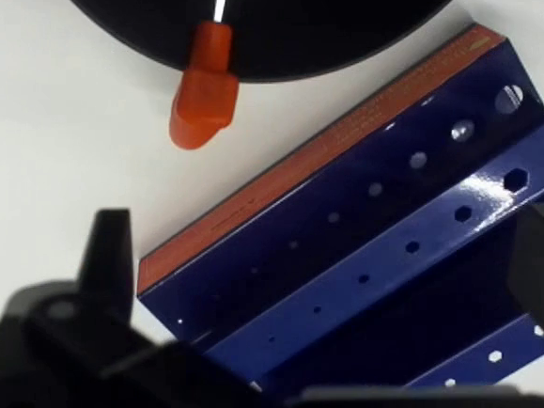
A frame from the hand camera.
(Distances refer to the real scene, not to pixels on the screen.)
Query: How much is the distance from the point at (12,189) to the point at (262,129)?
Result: About 12.7 cm.
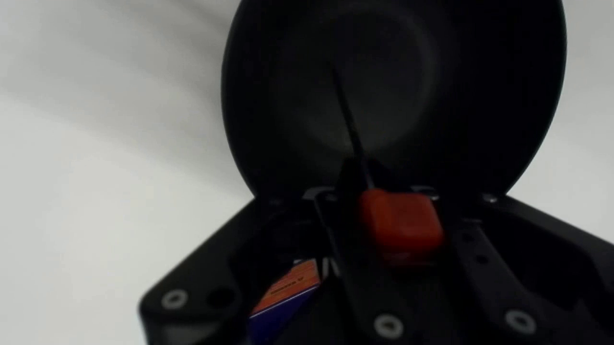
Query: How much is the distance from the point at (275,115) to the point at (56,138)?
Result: About 14.8 cm.
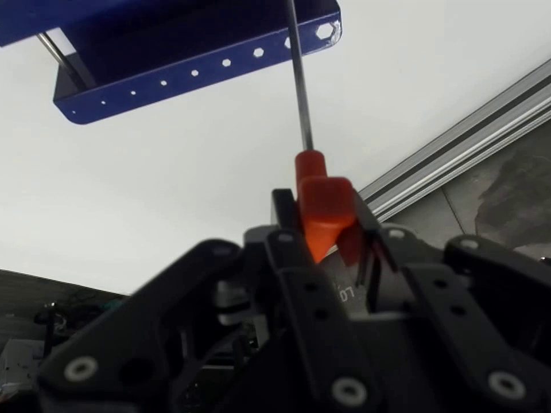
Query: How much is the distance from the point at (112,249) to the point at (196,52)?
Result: About 38.5 cm.
